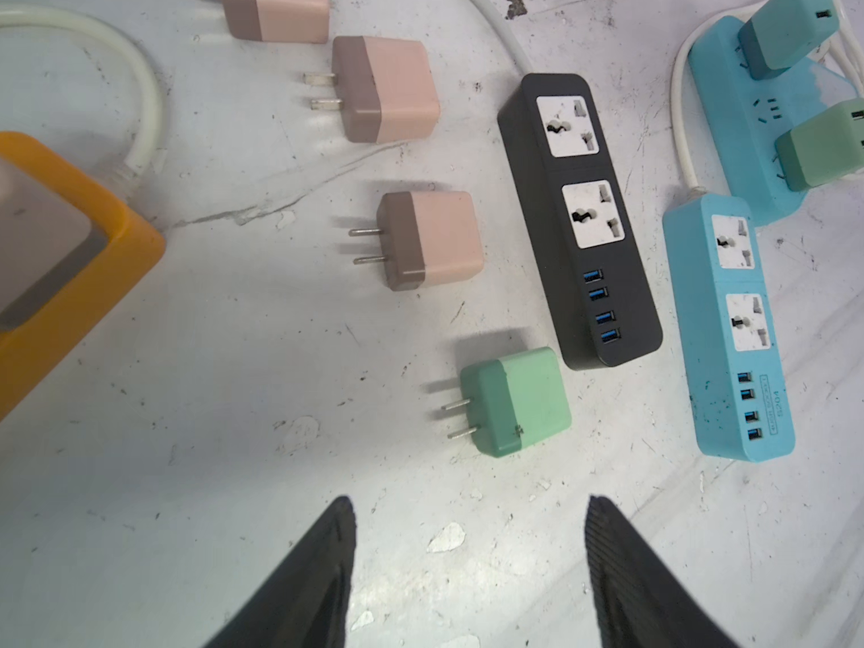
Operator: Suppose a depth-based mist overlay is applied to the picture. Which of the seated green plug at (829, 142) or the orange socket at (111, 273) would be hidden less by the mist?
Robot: The orange socket.
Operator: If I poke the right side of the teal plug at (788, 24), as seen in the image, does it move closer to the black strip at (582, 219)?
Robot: Yes.
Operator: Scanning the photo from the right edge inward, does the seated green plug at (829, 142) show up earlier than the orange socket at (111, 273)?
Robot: Yes.
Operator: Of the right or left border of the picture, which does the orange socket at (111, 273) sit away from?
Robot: Right.
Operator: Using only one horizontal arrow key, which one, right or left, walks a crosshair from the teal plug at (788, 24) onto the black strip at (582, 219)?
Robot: Left.
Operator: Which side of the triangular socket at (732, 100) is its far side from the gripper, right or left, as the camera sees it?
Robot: Right.
